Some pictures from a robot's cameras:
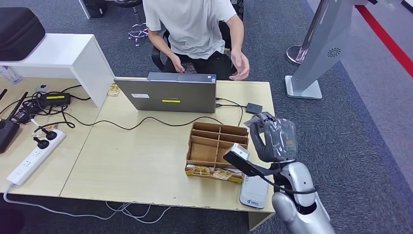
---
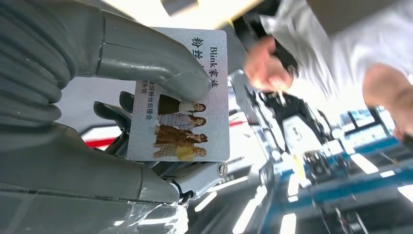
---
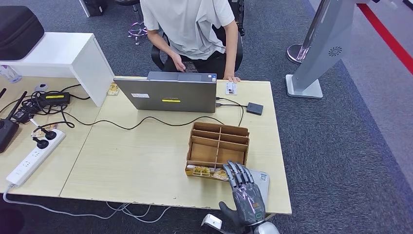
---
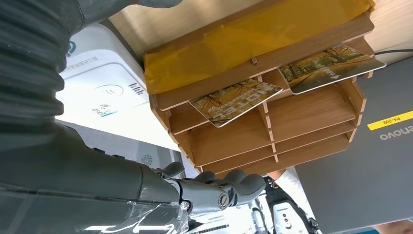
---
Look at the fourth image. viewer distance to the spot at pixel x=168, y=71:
197 millimeters
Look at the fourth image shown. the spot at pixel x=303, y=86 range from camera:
136 millimeters
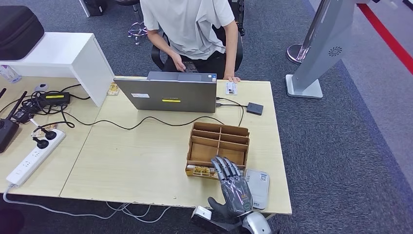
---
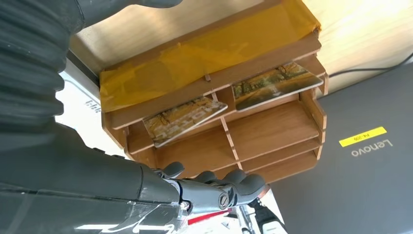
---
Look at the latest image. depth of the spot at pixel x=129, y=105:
186 millimeters
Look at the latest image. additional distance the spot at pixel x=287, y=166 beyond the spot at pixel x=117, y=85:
80 millimeters
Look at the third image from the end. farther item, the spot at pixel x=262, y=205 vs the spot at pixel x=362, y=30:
the spot at pixel x=262, y=205
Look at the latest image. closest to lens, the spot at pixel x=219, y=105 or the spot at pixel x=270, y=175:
the spot at pixel x=219, y=105
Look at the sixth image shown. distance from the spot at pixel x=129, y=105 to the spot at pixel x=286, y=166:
209 millimeters
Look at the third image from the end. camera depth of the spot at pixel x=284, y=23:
183 millimeters
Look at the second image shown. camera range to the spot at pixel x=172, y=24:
504 millimeters
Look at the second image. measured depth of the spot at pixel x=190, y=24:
533 millimeters
